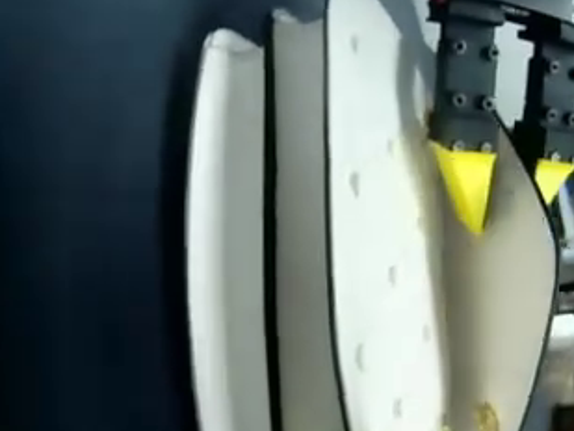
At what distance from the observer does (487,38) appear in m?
0.127

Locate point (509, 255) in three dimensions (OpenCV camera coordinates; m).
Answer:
(0.090, 0.014, 0.142)

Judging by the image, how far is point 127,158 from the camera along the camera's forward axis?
13.8 cm

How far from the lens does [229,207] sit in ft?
0.505

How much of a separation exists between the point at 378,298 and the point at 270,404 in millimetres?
59

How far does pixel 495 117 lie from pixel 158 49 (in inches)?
5.63

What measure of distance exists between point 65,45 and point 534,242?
197mm

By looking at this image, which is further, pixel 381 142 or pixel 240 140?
pixel 240 140

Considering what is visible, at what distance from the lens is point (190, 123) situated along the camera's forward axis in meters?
0.163

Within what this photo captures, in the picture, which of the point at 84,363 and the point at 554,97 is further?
the point at 554,97

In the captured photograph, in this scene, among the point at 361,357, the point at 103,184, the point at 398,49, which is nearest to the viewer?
the point at 361,357

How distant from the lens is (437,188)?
17.4 centimetres

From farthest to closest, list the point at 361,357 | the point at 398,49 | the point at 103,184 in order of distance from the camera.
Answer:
1. the point at 398,49
2. the point at 103,184
3. the point at 361,357

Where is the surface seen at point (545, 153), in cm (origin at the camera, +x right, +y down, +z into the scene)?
(11.0, -3.3, 14.5)

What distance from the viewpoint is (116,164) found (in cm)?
13.4

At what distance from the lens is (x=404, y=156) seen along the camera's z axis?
14.5cm

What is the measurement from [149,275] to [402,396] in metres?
0.098

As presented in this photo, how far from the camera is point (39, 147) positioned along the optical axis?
0.376 feet

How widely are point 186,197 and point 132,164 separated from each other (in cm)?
2.6

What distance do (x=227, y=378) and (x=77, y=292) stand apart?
0.205 feet

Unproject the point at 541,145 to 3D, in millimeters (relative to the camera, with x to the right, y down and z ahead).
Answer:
(108, -36, 146)

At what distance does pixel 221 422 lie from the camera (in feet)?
0.420

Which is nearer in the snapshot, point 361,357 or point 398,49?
point 361,357
